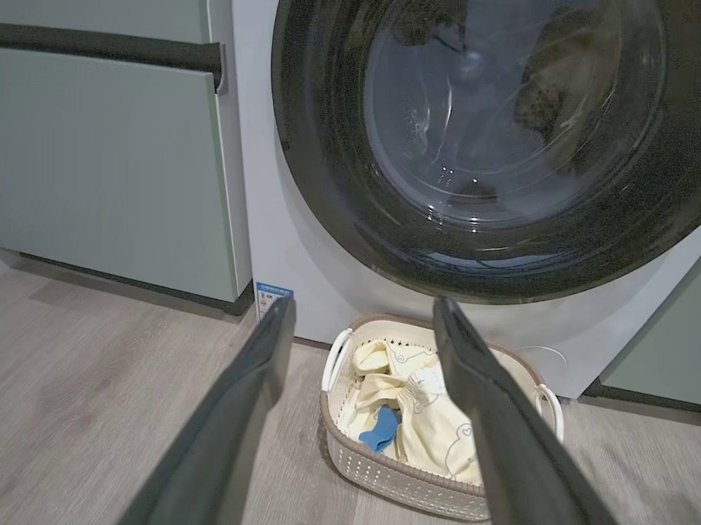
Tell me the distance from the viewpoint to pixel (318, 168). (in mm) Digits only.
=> 423
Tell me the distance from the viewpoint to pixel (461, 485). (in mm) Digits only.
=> 382
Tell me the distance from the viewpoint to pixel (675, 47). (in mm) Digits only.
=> 281
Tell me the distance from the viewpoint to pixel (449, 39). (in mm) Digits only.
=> 360
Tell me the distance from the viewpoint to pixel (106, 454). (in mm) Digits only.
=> 529
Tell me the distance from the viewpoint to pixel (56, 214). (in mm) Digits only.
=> 627
